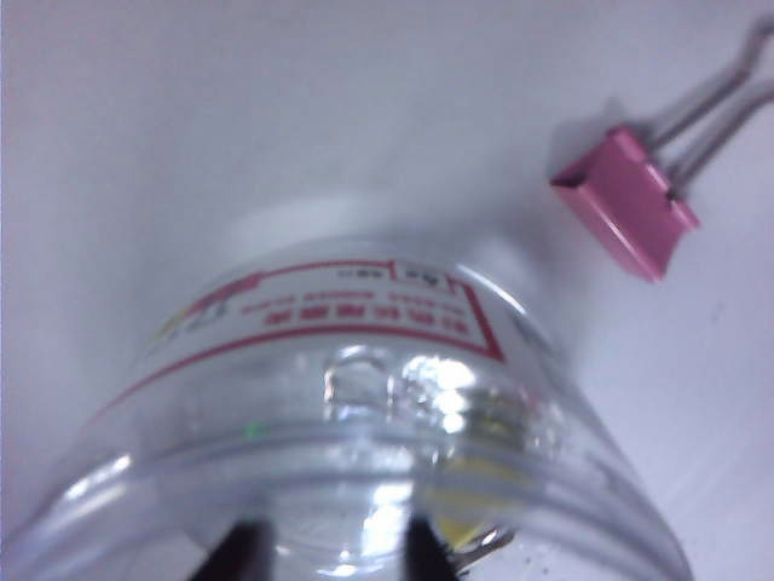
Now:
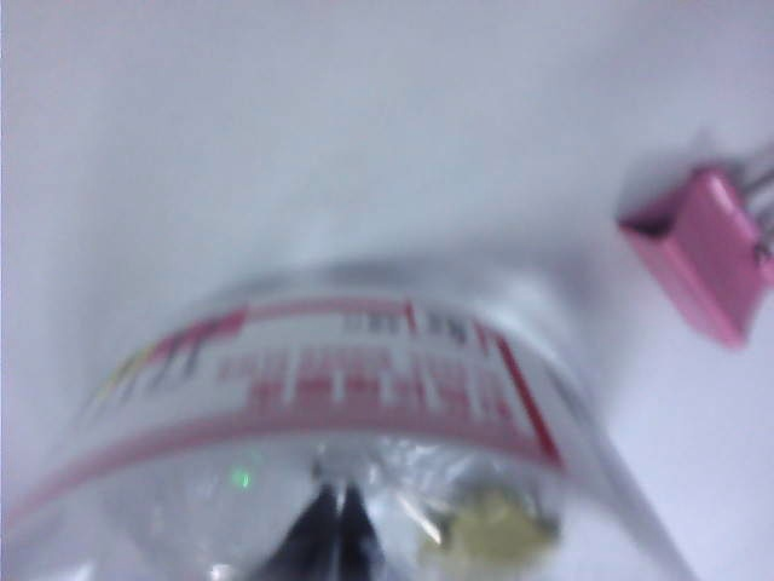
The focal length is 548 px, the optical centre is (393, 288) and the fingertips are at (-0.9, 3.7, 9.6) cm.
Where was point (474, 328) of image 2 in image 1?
[444, 277]
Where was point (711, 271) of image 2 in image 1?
[628, 216]
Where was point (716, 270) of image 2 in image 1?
[634, 216]
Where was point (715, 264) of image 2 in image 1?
[630, 210]
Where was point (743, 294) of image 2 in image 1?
[661, 238]
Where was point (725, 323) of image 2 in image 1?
[645, 261]
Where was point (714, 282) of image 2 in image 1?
[633, 227]
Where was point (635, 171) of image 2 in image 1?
[559, 136]
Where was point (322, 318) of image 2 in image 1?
[321, 272]
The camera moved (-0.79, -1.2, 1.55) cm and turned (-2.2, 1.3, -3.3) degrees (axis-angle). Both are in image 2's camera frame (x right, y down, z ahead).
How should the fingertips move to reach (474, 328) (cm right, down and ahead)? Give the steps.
Same point in image 1: (444, 277)
Lens distortion: small
With the camera's turn undone = (444, 277) rotated by (2.2, -1.3, 3.3) degrees = (433, 259)
Shift in y = 259 − 328 = -69 px
Pixels from centre = 259 − 288 = -29 px
Depth = (focal length × move down − pixels from centre × move ahead) ÷ shift = (548 × (-1.2) − (-29) × 1.55) ÷ (-69) = (-657.6 − (-44.95)) ÷ (-69) = -612.65 ÷ (-69) = 8.9 cm
Right of the camera = (x − centre x) × depth ÷ focal length = (474 − 393) × 8.9 ÷ 548 = 1.3 cm
Down from the camera = (y − centre y) × depth ÷ focal length = (328 − 288) × 8.9 ÷ 548 = 0.6 cm
Offset = (right, down, depth) − fingertips = (1.3, 0.6, 8.9) − (-0.9, 3.7, 9.6) = (2.2, -3.1, -0.7) cm
Between the fingers? no
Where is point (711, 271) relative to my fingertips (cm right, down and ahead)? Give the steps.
Same point in image 1: (628, 216)
Lens distortion: small
With the camera's turn undone = (628, 216) rotated by (2.2, -1.3, 3.3) degrees = (619, 209)
Shift in x = 619 − 711 = -92 px
Pixels from centre = 619 − 393 = 226 px
Depth = (focal length × move right − pixels from centre × move ahead) ÷ shift = (548 × (-0.79) − 226 × 1.55) ÷ (-92) = (-432.92 − 350.3) ÷ (-92) = -783.22 ÷ (-92) = 8.5 cm
Right of the camera = (x − centre x) × depth ÷ focal length = (711 − 393) × 8.5 ÷ 548 = 4.9 cm
Down from the camera = (y − centre y) × depth ÷ focal length = (271 − 288) × 8.5 ÷ 548 = -0.3 cm
Offset = (right, down, depth) − fingertips = (4.9, -0.3, 8.5) − (-0.9, 3.7, 9.6) = (5.8, -4.0, -1.1) cm
Between the fingers? no
